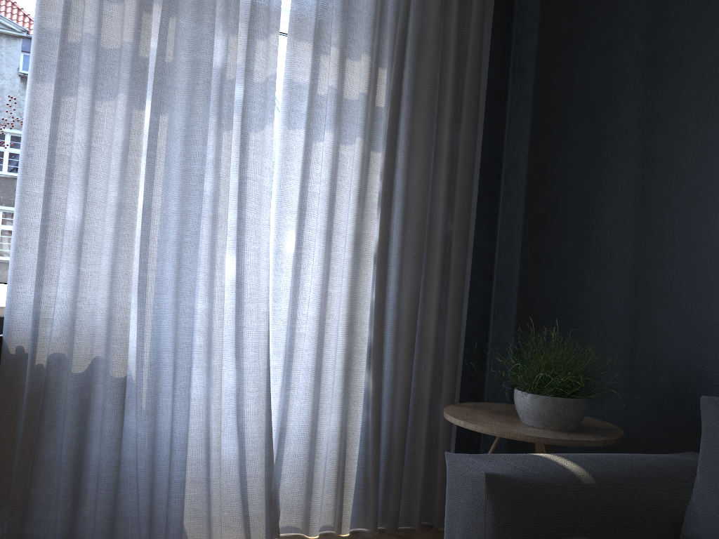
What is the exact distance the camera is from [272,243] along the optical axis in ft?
8.06

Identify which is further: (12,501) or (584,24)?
(584,24)

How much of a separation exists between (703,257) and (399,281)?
1.15 metres

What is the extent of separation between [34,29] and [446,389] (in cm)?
209

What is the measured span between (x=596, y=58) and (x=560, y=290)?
3.14 feet

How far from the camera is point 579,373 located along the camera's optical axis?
1.97 meters

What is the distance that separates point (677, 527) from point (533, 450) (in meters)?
1.07

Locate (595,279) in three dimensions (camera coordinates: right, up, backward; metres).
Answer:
(0.92, 0.00, -2.43)

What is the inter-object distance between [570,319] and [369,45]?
1411 millimetres

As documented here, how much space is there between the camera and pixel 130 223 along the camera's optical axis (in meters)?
2.21

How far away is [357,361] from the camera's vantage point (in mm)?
2550

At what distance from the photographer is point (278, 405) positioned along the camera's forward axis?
2472 millimetres

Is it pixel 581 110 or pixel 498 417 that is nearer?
pixel 498 417

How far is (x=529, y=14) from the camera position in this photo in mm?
2982

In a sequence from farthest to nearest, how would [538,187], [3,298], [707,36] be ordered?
1. [538,187]
2. [3,298]
3. [707,36]

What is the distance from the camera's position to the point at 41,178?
2.14 metres

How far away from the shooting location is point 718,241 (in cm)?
196

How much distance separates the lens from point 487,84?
9.95 feet

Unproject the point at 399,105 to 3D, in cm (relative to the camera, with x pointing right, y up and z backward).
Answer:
(17, 73, -261)

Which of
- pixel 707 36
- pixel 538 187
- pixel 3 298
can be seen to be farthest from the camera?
pixel 538 187

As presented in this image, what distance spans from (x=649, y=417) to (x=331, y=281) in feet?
4.13

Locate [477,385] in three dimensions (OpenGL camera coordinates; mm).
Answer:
(575, -517, -3028)

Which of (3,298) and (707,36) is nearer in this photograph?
(707,36)
